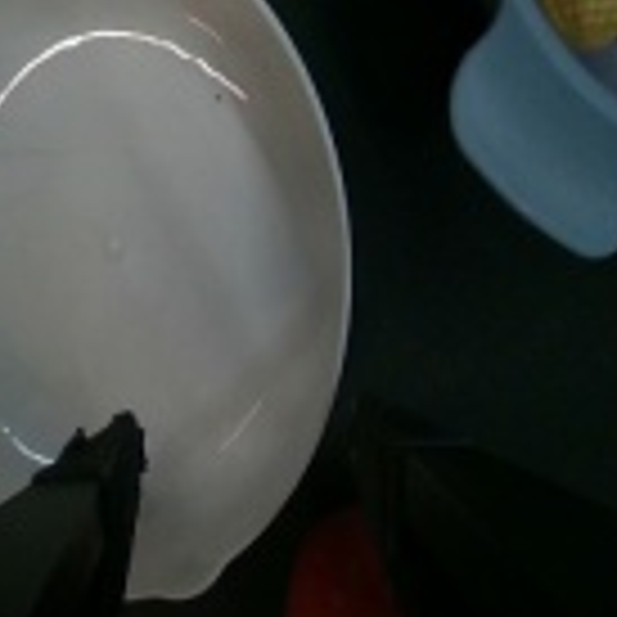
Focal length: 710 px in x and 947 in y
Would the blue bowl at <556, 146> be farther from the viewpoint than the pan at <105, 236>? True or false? false
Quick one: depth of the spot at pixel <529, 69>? 11.5 centimeters
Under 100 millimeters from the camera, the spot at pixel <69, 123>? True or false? false
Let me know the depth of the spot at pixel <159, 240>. 15.9 centimeters
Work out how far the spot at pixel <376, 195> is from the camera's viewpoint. 17.1 centimeters
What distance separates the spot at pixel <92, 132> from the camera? 15.4 centimeters
